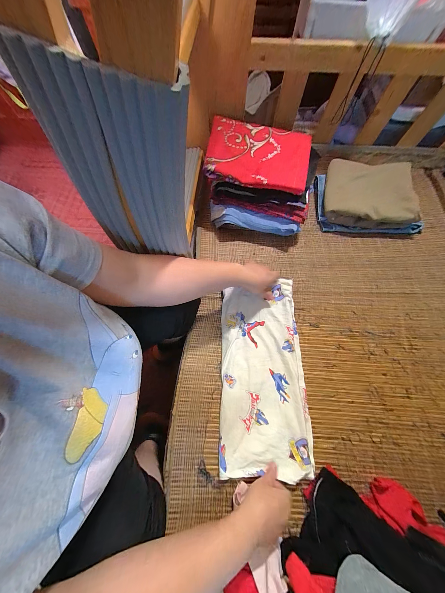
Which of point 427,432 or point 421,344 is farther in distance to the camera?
point 421,344

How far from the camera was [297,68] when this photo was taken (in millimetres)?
484

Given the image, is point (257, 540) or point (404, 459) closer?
point (257, 540)

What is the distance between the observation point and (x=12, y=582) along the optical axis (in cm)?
14.6

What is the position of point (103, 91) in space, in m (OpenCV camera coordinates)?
(-0.091, -0.157, 0.150)

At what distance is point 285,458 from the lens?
391 millimetres

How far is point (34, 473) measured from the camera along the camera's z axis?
0.174 m

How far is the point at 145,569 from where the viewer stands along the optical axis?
0.733 feet

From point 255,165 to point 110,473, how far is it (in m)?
0.615

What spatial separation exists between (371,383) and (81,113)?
647mm

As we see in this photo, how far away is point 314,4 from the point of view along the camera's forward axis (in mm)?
425

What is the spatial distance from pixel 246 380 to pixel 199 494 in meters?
0.221

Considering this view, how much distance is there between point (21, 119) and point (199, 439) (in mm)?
1677

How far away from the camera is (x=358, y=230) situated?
22.61 inches

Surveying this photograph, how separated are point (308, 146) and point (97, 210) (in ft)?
1.650

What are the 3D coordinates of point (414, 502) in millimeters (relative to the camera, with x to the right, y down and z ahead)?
(350, 375, 357)

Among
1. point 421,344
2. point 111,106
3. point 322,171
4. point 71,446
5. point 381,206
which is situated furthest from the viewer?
point 322,171

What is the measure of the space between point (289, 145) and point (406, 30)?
0.275m

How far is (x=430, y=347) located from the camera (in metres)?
0.461

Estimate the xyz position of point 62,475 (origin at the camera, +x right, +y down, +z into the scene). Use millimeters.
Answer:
(-153, 171, 187)

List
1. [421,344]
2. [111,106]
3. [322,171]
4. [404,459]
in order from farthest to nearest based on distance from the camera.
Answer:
1. [322,171]
2. [421,344]
3. [404,459]
4. [111,106]

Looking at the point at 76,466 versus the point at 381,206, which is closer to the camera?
the point at 76,466

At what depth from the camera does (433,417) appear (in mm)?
418
